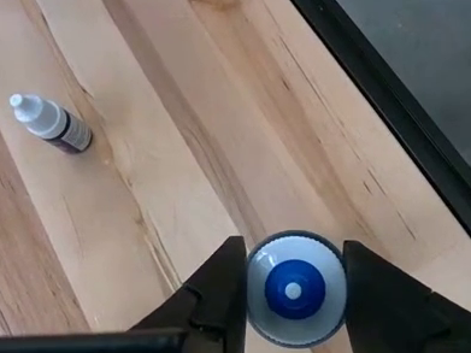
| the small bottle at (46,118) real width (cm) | 1.8 |
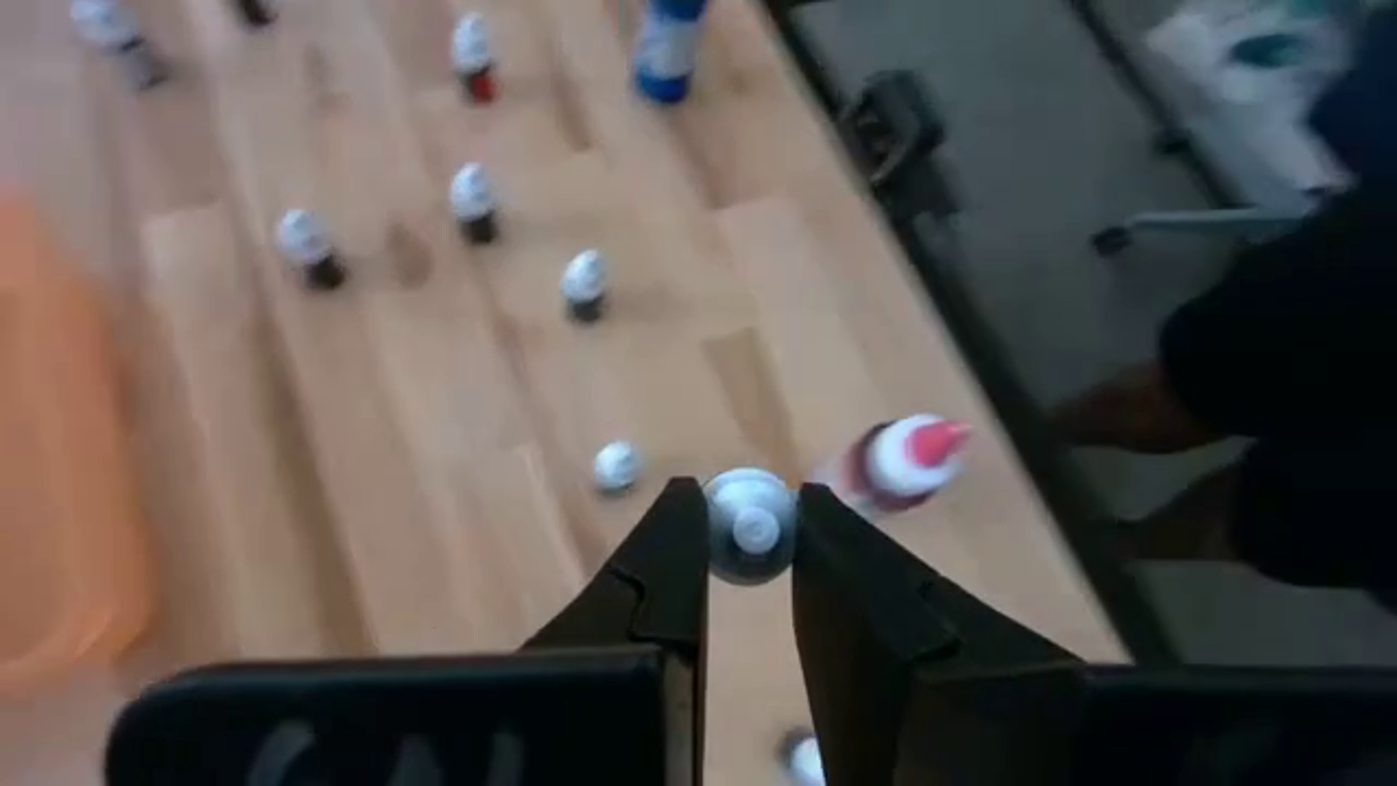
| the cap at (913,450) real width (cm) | 3.3 |
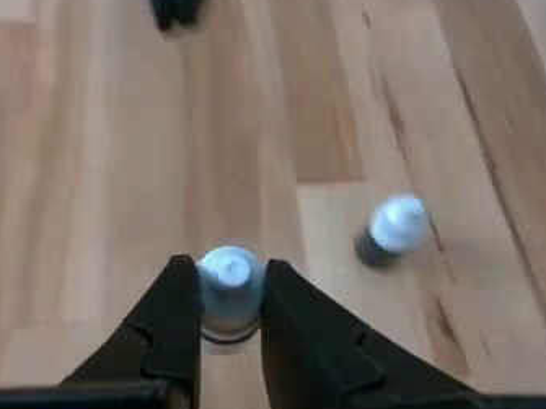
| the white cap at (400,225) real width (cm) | 2.0 |
